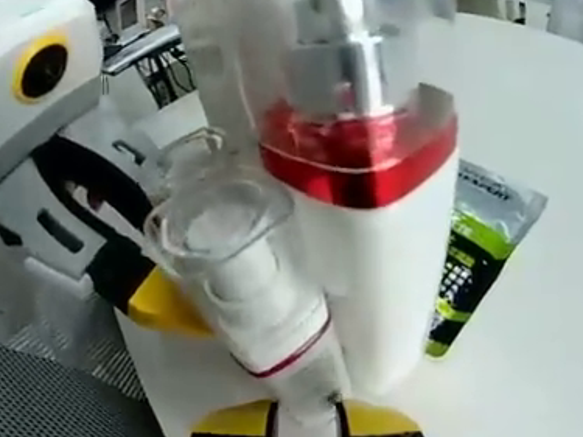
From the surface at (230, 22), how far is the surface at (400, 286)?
about 77 millimetres
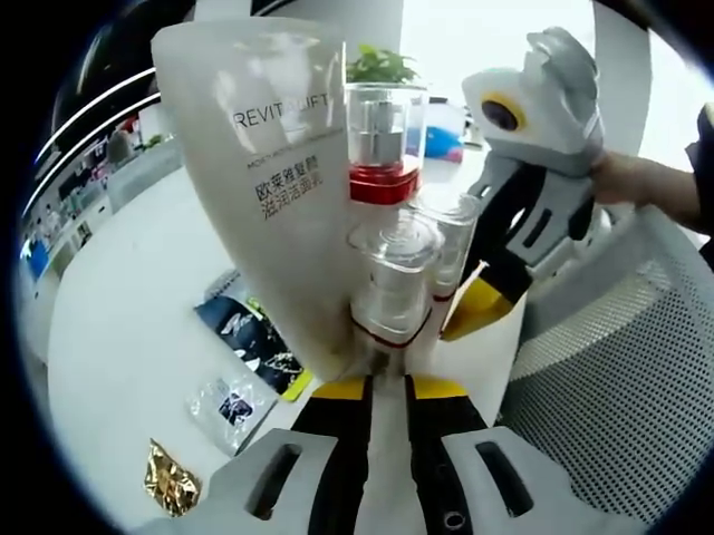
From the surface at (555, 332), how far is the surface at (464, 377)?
about 98 millimetres
